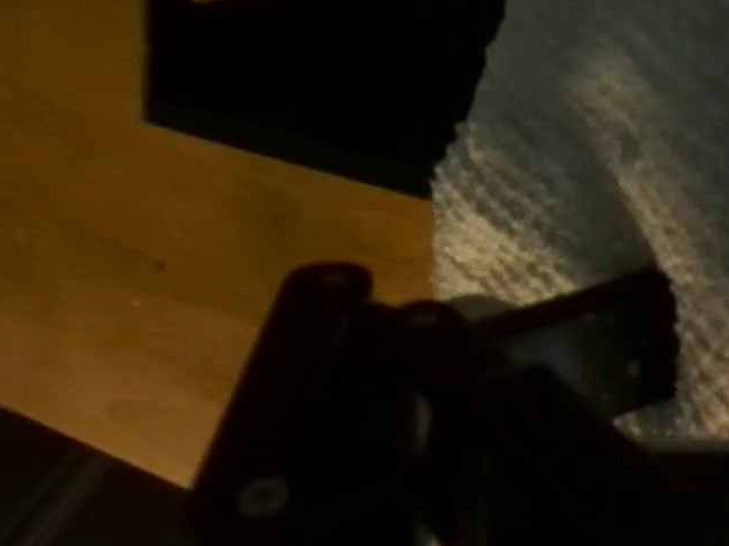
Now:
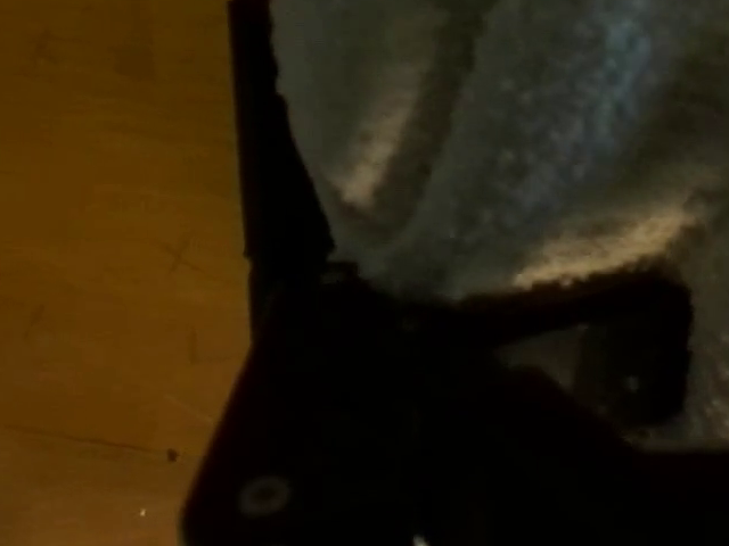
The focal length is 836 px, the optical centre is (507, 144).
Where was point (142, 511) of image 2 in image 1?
[134, 302]
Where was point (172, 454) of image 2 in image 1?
[158, 263]
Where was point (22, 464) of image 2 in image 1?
[62, 252]
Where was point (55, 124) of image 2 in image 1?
[113, 12]
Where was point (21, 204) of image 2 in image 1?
[86, 64]
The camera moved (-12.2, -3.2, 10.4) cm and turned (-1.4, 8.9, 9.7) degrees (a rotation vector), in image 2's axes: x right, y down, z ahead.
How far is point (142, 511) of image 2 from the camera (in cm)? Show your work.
Match in image 1: (134, 302)
Lens distortion: small
With the camera's turn undone = (134, 302) rotated by (1.4, -8.9, -9.7) degrees = (3, 370)
Parallax in y = 370 - 511 = -141 px
Pixels from centre = 370 - 144 = 226 px
Depth = (focal length · move down - pixels from centre · move ahead) / parallax = (836 · (-3.2) - 226 · 10.4) / (-141) = (-2675.2 - 2350.4) / (-141) = -5025.6 / (-141) = 35.6 cm
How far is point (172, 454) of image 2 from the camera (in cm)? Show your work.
Match in image 1: (158, 263)
Lens distortion: small
With the camera's turn undone = (158, 263) rotated by (1.4, -8.9, -9.7) degrees = (22, 324)
Parallax in x = 22 - 172 = -150 px
Pixels from centre = 22 - 507 = -485 px
Depth = (focal length · move right - pixels from centre · move ahead) / parallax = (836 · (-12.2) - (-485) · 10.4) / (-150) = (-10199.2 - (-5044)) / (-150) = -5155.2 / (-150) = 34.4 cm
